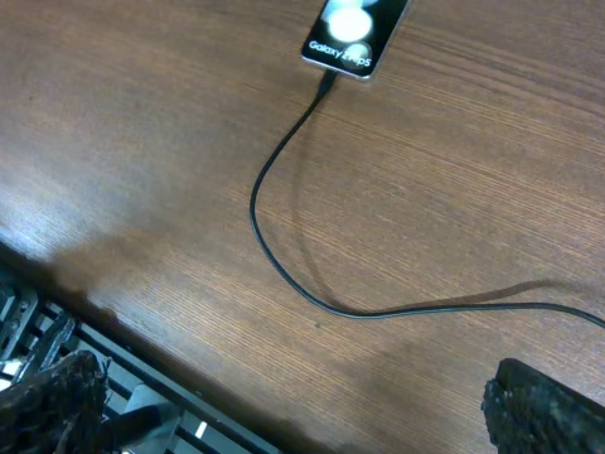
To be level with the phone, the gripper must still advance 339 millimetres.
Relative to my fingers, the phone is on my right.
